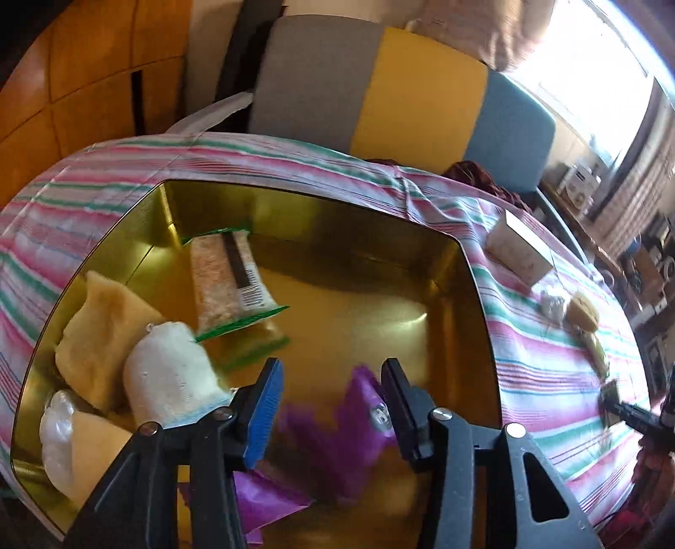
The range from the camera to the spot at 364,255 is 9.2in.
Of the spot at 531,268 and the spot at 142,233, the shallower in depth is the spot at 142,233.
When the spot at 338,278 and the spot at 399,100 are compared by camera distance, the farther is the spot at 399,100.
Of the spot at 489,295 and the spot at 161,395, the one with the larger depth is the spot at 489,295.
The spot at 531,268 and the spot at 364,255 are 9.8in apart.
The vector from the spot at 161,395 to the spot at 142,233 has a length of 6.1in.
